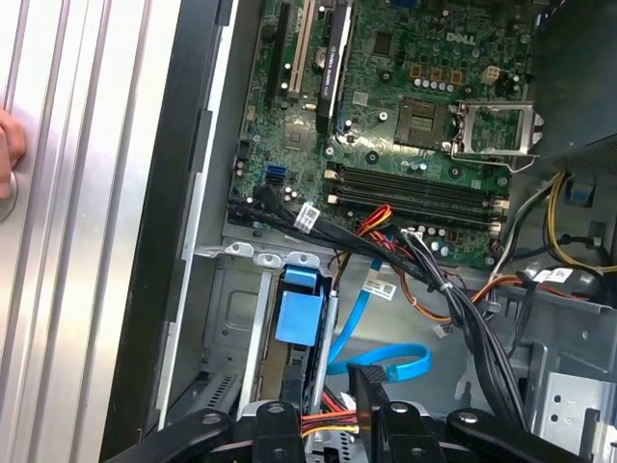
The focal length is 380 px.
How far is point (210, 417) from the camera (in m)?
0.105
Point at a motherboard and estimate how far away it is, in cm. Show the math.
Position in the image: (361, 87)
Edge pixels: (248, 89), (520, 138)
Size in the image = √((520 − 248)² + (138 − 89)²) = 276 px
Real size ≈ 24.4 cm
Depth = focal length × real size / size in the image = 380 × 24.4 / 276 = 33.6 cm
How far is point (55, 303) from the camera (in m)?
0.365
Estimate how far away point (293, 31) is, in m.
0.342
